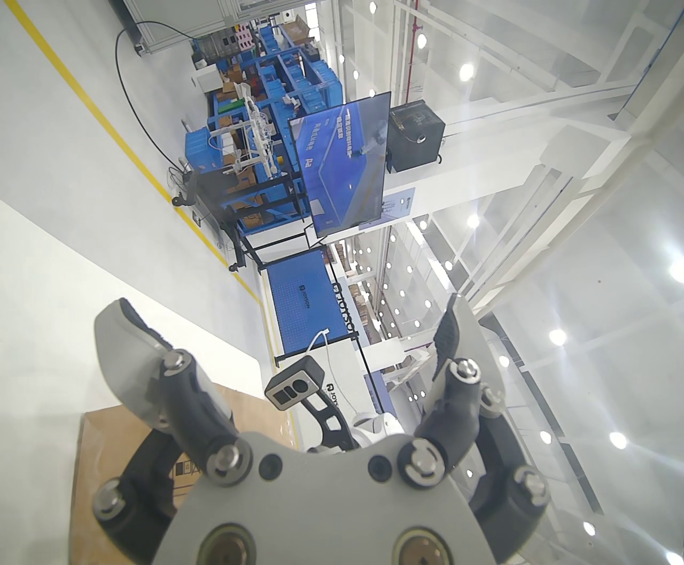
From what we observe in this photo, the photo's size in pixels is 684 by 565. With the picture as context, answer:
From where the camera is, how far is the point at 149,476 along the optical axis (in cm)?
7.1

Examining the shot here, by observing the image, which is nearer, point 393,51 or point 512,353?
point 393,51

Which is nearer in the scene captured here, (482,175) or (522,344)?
(482,175)

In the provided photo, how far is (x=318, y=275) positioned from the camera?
396.6cm

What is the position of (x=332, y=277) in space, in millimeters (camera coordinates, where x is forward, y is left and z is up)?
(4004, -82, 150)

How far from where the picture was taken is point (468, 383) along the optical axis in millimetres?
71

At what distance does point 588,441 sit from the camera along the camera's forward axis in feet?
14.080

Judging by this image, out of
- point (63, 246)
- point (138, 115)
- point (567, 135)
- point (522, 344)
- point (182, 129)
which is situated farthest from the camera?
point (522, 344)

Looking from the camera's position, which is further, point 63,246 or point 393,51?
point 393,51

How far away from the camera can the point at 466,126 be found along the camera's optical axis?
11.642 feet

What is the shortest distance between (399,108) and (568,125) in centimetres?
241.1

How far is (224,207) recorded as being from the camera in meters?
2.696

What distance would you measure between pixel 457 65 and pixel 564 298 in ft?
14.810

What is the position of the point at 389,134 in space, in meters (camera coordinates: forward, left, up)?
(3.221, -0.808, 1.961)

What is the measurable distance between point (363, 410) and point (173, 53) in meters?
4.972

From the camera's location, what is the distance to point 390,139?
3.190 m

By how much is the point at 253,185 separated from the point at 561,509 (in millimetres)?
7565

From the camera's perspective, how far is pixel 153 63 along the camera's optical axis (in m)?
2.286

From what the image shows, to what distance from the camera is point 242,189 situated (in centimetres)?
249.2

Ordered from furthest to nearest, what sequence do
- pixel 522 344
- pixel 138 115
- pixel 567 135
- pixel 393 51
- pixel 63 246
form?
1. pixel 522 344
2. pixel 393 51
3. pixel 567 135
4. pixel 138 115
5. pixel 63 246

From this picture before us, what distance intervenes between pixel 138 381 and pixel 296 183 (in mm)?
2705

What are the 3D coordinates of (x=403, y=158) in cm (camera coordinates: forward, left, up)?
(329.4, -99.8, 167.6)

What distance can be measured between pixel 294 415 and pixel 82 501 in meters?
3.172
